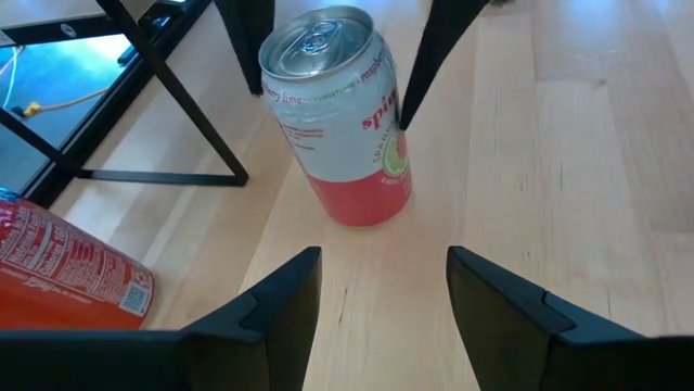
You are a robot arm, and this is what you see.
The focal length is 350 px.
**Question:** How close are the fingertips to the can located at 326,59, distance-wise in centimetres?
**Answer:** 9.0 cm

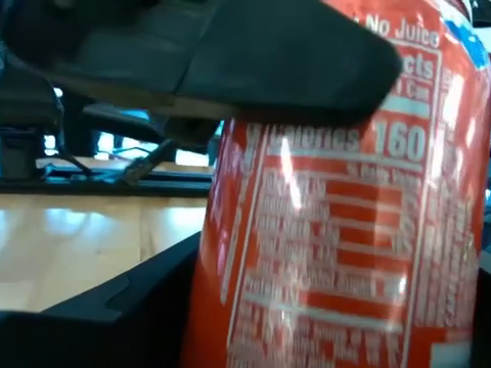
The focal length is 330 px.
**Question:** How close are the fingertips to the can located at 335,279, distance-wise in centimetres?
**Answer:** 4.9 cm

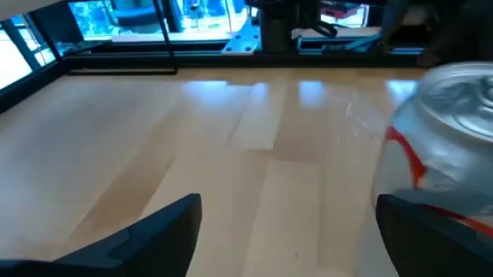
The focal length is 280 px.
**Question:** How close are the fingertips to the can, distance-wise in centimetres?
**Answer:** 5.9 cm

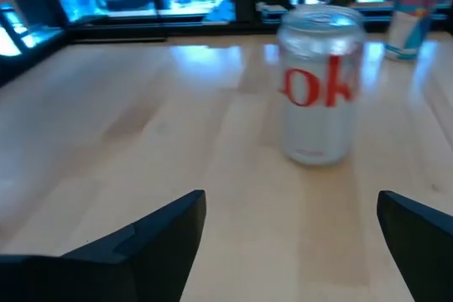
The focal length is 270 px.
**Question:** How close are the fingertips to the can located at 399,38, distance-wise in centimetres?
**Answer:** 36.3 cm

